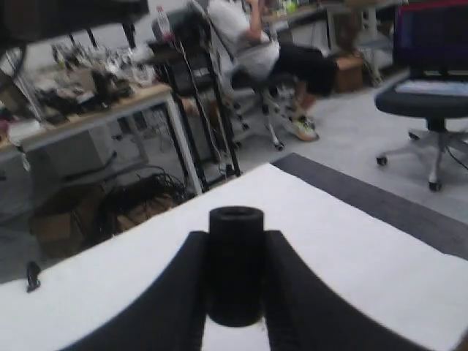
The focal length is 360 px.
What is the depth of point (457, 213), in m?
1.574
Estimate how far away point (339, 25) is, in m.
3.382
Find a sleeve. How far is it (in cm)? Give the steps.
Pixel: (235, 275)
Edge pixels: (231, 326), (240, 206)
Size in the image = √((240 − 231)² + (326 − 206)²) = 120 px
Physical size ≈ 3.5 cm
Distance from the camera = focal length × physical size ÷ size in the image = 360 × 3.5 ÷ 120 = 10.5 cm
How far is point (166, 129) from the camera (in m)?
3.364
